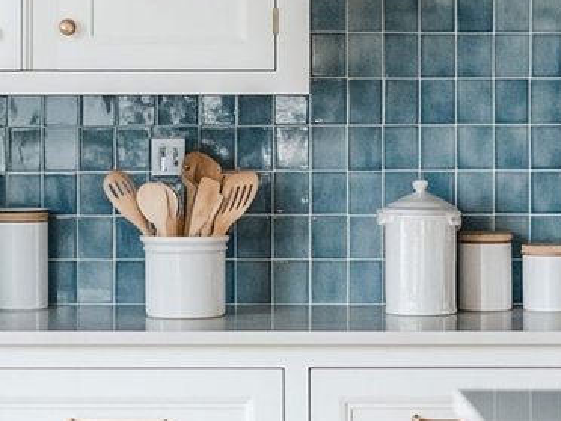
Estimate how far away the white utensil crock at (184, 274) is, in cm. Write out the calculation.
Edges: (144, 278), (226, 278)
True span across the line of sight: about 16.6 cm
Apparent span = 226 - 144 = 82 px
Focal length: about 1520 px
Depth = focal length * true span / apparent span = 1520 * 16.6 / 82 = 307.7 cm
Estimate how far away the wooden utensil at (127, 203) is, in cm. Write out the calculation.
Edges: (110, 171), (146, 236)
True span across the line of sight: about 15.3 cm
Apparent span = sqrt((146 - 110)^2 + (236 - 171)^2) = 74 px
Depth = focal length * true span / apparent span = 1520 * 15.3 / 74 = 314.3 cm
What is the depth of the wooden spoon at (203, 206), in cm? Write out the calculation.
Edges: (213, 179), (197, 236)
True span across the line of sight: about 12.2 cm
Apparent span = sqrt((213 - 197)^2 + (236 - 179)^2) = 59 px
Depth = focal length * true span / apparent span = 1520 * 12.2 / 59 = 314.3 cm
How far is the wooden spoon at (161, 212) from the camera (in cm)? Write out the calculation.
Edges: (159, 181), (159, 236)
True span across the line of sight: about 11.4 cm
Apparent span = 236 - 181 = 55 px
Depth = focal length * true span / apparent span = 1520 * 11.4 / 55 = 315.1 cm
